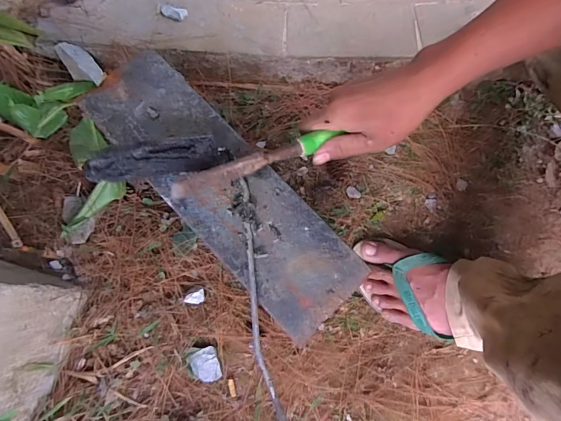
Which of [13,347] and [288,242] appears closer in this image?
[288,242]

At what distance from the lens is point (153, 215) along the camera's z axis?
0.564 metres

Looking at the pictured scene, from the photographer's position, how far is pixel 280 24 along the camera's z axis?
579mm

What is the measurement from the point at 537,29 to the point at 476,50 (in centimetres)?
5.0

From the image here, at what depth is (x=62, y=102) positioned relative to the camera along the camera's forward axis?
1.927ft

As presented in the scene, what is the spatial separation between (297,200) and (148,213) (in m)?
0.282

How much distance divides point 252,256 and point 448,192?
0.374 metres

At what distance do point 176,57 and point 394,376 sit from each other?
56.6 centimetres

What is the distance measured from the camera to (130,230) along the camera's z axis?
553 millimetres

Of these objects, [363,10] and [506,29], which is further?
[363,10]

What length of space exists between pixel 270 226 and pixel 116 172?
0.475 feet

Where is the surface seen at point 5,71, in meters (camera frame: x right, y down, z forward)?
(-0.408, -0.207, 0.578)

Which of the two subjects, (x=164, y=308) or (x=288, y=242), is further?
(x=164, y=308)

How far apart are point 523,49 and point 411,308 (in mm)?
329

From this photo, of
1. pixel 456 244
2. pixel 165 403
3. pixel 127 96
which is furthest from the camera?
pixel 456 244

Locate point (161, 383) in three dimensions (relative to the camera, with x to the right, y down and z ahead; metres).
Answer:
(-0.158, 0.231, 0.511)

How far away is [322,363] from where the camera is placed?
0.523 m

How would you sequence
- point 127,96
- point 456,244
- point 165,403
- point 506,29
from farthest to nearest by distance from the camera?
1. point 456,244
2. point 165,403
3. point 127,96
4. point 506,29

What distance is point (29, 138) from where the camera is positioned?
56.4 centimetres

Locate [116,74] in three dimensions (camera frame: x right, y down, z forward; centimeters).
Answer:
(-17.5, -14.5, 41.0)

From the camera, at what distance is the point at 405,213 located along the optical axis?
57.7 centimetres

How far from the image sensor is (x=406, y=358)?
519 mm

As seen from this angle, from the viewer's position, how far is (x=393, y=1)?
0.593 m
